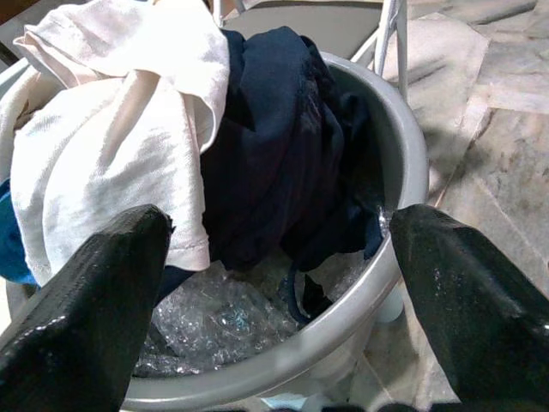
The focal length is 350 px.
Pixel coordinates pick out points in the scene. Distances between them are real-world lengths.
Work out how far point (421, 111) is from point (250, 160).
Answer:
99 cm
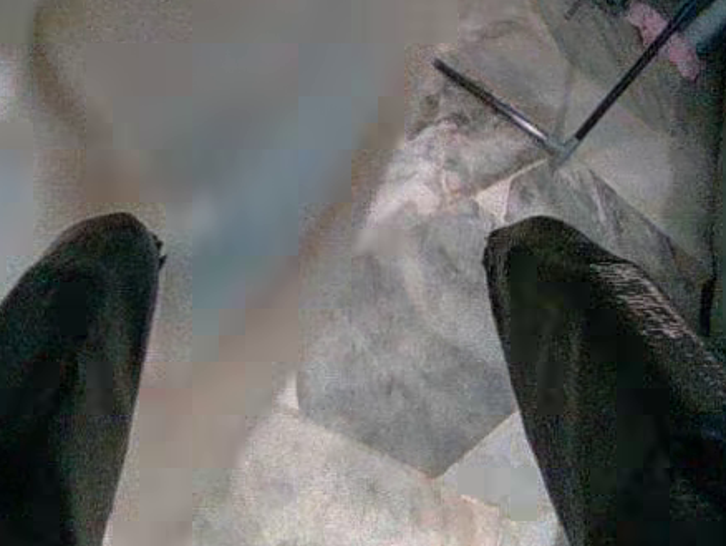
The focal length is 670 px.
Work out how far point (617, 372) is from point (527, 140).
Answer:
119 cm
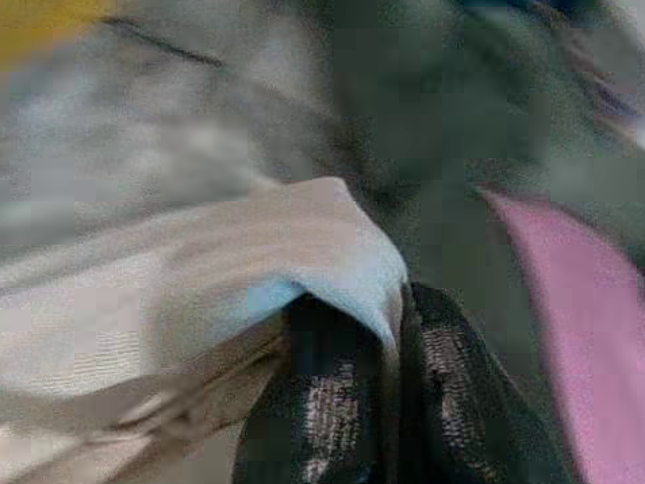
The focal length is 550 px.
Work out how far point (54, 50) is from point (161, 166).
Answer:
26 cm
